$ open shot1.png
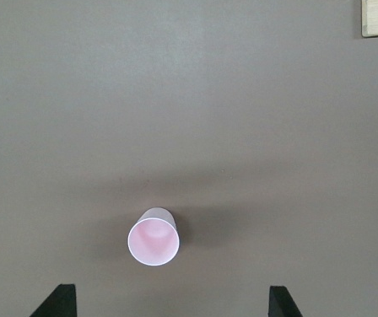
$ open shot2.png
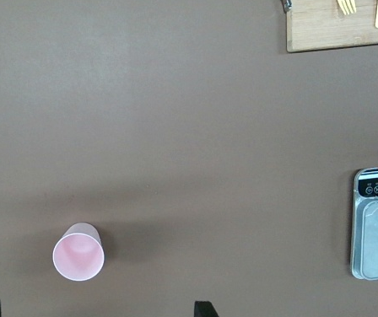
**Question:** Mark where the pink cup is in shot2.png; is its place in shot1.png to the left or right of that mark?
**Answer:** right

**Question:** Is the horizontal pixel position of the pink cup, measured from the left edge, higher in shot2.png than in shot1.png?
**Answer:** no

